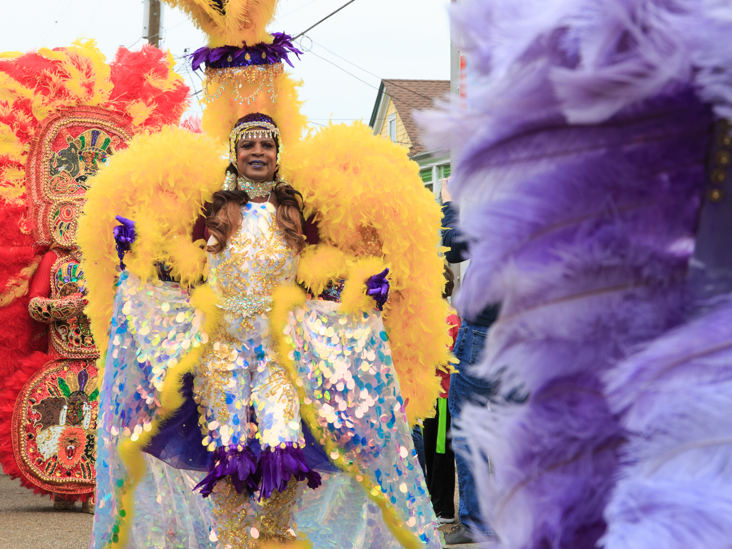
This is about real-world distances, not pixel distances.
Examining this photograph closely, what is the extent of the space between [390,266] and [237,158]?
2.70ft

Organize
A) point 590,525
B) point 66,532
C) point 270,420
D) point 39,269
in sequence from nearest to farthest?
point 590,525, point 270,420, point 66,532, point 39,269

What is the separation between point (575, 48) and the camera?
149 cm

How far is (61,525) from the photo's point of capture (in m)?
6.50

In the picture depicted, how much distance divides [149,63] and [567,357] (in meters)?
6.58

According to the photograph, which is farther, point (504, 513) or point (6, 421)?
point (6, 421)

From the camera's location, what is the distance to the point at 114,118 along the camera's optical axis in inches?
297

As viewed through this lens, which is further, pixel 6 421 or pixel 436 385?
pixel 6 421

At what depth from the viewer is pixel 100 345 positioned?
5.16 m

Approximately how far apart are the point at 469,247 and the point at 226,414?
2879 mm

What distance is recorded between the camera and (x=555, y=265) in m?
1.65

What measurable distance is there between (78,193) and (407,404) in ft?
11.2

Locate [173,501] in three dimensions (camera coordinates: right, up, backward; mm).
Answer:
(-870, -1024, -4990)

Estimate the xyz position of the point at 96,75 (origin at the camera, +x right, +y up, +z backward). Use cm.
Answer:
(-186, 137, -753)

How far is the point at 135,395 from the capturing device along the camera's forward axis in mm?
4679

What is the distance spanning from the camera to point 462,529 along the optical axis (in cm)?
615

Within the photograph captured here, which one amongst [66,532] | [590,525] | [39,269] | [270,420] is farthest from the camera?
[39,269]

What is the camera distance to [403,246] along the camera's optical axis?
192 inches

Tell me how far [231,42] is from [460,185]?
325 centimetres

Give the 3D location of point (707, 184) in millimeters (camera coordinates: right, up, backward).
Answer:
(487, 129, -1607)

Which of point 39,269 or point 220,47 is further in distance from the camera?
point 39,269

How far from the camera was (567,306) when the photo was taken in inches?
65.2

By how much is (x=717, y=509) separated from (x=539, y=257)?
48 cm
